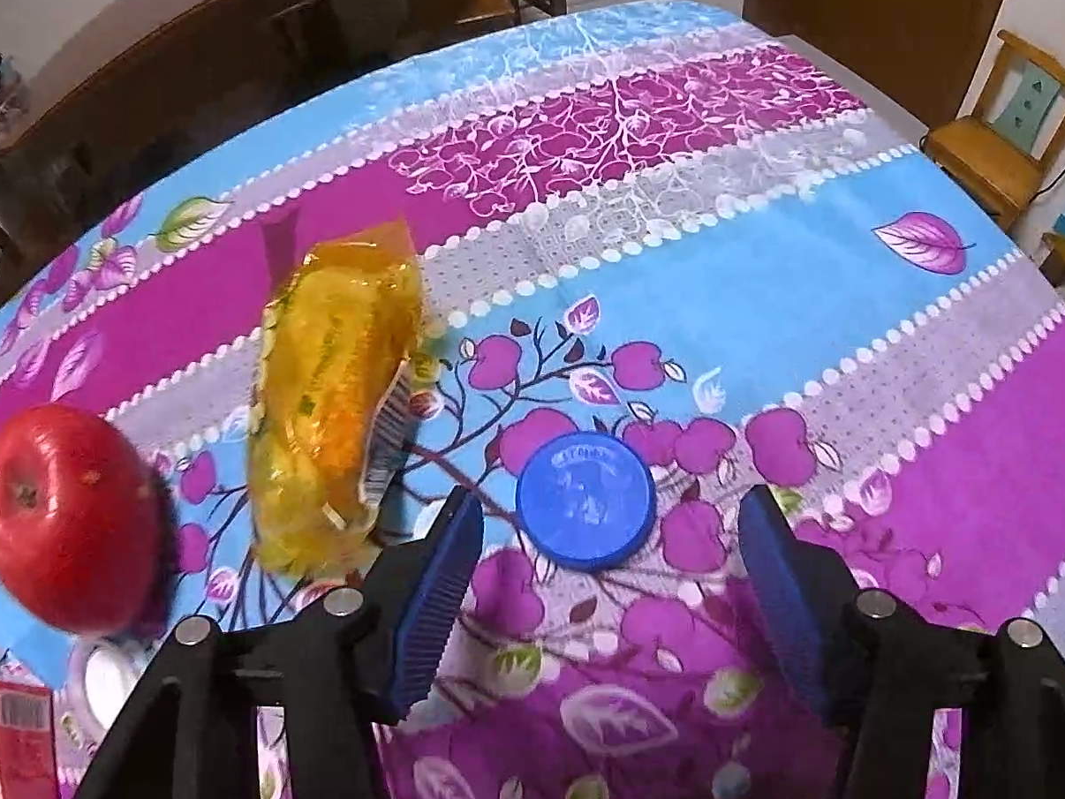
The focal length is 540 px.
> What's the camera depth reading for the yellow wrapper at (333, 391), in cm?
It's 13.6 cm away.
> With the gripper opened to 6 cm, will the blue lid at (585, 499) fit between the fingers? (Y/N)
Y
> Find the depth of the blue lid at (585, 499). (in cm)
Close to 14.7 cm.
